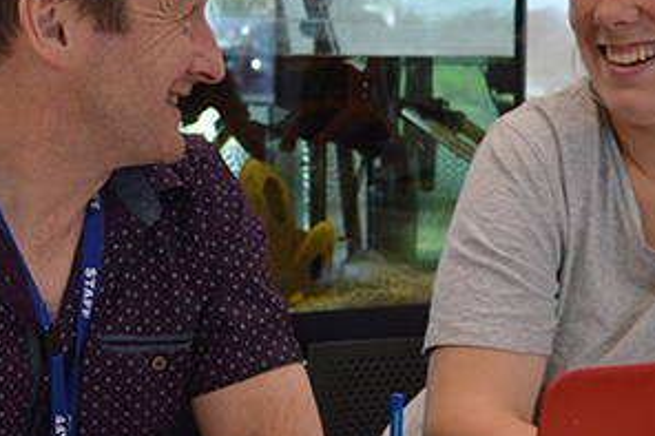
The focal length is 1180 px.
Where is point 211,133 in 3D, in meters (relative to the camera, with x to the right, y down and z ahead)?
(-0.28, -0.20, 2.84)

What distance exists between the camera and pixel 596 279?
1668 mm

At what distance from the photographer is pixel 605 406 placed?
30.2 inches

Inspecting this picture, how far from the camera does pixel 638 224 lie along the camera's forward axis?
1.67 metres

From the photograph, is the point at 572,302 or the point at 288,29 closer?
the point at 572,302

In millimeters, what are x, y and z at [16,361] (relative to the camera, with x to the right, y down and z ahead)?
(-373, 173, 1408)

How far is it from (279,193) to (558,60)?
1.15 m

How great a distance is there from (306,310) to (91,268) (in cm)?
124

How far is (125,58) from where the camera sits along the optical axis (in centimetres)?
146

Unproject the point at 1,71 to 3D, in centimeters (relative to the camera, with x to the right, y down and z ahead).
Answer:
(-40, -18, 147)

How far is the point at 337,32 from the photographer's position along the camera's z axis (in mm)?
2958

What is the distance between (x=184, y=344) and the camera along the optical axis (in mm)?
1548

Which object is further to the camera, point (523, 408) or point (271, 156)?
point (271, 156)

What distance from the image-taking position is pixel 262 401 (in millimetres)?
1533

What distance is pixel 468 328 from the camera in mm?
1590

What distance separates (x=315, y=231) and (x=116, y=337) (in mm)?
1474

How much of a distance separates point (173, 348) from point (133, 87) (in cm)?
34

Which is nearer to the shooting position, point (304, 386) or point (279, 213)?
point (304, 386)

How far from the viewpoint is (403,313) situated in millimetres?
2792

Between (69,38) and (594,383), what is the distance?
909mm

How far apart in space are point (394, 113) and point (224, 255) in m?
1.47
